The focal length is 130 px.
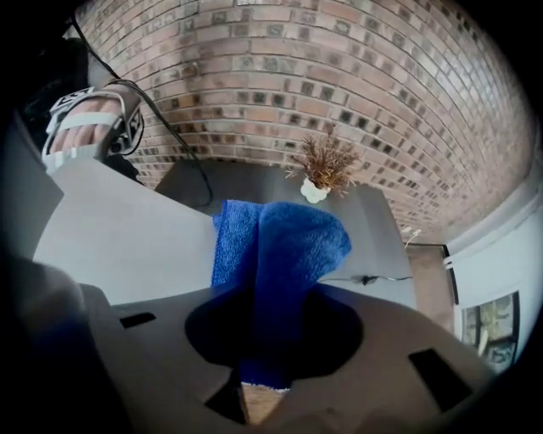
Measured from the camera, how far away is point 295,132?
18.55 inches

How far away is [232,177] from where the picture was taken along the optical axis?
0.548 meters

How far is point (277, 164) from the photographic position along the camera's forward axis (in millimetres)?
618

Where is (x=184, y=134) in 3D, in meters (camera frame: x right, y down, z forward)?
(-0.429, -0.397, 0.487)

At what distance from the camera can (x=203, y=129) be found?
47.2cm

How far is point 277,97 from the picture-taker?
0.362 metres

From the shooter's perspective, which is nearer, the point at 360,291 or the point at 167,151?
the point at 360,291

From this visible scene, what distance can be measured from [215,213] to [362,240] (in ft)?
1.886

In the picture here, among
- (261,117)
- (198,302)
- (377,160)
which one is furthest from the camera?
(377,160)

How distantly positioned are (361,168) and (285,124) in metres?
0.438

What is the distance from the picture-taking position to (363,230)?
1.522ft

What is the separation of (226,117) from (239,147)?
5.92 inches

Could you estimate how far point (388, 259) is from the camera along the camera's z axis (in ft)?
1.311

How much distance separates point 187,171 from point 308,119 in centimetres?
60.0

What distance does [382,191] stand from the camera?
25.00 inches

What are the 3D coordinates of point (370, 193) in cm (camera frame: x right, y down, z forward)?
(54.1, -12.0, 59.8)

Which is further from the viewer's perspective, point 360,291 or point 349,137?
point 349,137
